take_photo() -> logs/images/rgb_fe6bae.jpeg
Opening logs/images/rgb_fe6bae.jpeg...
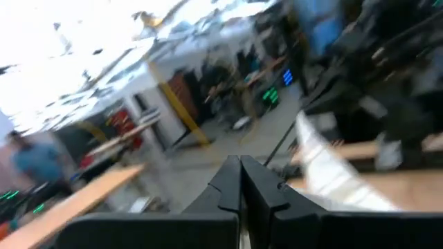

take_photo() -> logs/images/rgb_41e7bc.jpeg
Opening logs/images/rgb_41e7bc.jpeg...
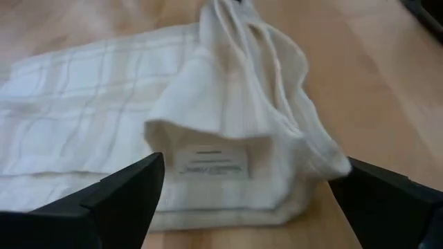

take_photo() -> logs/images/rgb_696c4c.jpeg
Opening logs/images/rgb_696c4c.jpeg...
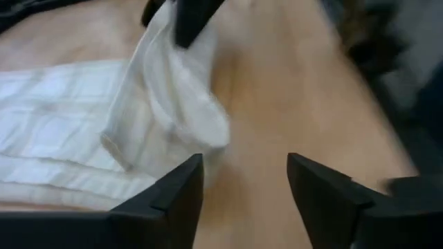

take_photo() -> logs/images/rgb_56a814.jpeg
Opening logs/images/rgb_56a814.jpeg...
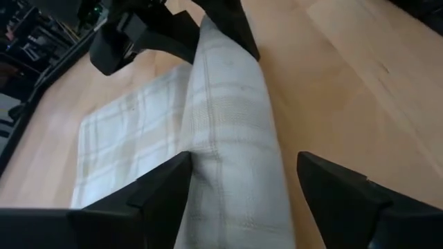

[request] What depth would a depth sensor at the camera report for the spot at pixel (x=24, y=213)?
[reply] Looks like 0.04 m.
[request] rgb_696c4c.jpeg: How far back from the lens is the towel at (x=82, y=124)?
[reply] The towel at (x=82, y=124) sits about 0.23 m away.
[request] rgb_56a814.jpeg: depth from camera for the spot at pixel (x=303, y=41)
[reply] Somewhere near 0.18 m.
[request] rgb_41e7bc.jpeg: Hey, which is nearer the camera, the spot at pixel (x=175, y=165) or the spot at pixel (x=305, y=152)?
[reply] It's the spot at pixel (x=305, y=152).
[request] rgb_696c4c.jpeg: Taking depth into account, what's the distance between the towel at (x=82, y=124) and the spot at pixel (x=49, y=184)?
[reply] The distance is about 0.07 m.
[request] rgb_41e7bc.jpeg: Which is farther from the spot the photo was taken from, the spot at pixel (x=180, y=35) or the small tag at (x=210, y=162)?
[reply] I think the spot at pixel (x=180, y=35).
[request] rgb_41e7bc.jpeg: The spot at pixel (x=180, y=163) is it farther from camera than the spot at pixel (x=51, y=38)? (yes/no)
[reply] no
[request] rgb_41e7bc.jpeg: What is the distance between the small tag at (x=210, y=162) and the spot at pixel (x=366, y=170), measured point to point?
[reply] Looks like 0.08 m.
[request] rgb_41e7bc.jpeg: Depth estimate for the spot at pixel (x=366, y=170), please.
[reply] Roughly 0.08 m from the viewpoint.
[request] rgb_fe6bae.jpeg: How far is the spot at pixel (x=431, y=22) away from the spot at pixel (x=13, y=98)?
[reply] 4.52 m or so.
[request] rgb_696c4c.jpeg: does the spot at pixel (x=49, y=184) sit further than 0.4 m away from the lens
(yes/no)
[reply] no
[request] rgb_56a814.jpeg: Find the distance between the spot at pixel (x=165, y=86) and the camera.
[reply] Looks like 0.26 m.
